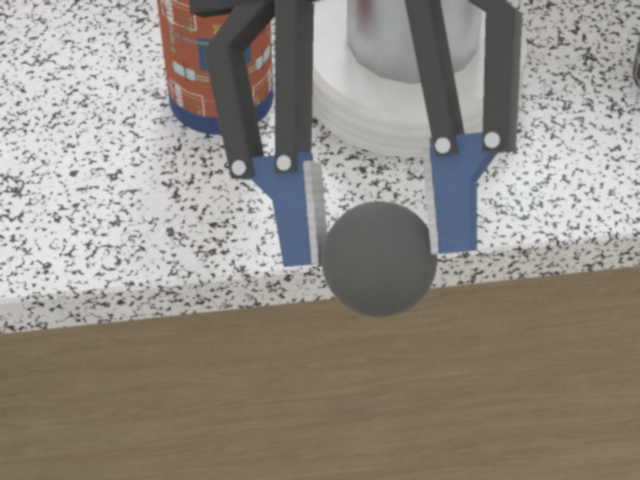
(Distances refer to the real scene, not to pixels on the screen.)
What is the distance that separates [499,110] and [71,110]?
0.48 meters

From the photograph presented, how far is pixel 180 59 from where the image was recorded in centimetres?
83.0

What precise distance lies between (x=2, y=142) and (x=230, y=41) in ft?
1.38

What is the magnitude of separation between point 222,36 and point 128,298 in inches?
13.83

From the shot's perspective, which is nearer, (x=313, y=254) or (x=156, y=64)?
(x=313, y=254)

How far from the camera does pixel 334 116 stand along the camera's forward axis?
85.1 centimetres

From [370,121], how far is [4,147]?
21.0 cm

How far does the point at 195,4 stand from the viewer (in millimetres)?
480

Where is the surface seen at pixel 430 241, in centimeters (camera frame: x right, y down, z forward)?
(3.3, 0.0, 45.7)

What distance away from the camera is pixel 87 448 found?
5.858 ft

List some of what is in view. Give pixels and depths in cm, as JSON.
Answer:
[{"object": "ball", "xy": [379, 259], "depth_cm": 45.0}]

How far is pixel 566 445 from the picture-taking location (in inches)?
70.22

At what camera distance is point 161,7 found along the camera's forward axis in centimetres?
81.3

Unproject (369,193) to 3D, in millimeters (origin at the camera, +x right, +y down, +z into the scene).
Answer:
(27, -26, 839)

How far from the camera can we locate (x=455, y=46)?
83.2 centimetres

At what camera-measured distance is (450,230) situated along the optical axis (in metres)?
0.46

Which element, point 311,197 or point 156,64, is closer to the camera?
point 311,197

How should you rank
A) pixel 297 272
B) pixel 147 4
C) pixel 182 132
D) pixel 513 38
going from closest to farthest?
1. pixel 513 38
2. pixel 297 272
3. pixel 182 132
4. pixel 147 4
